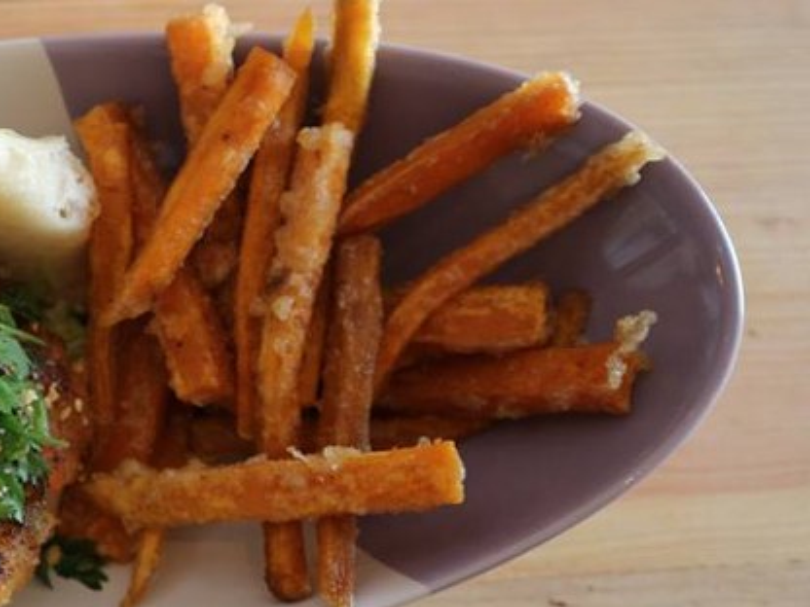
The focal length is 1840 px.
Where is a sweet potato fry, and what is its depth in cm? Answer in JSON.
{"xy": [293, 323], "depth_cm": 40.0}
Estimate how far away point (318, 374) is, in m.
0.41
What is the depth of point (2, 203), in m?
0.40
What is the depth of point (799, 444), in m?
0.45
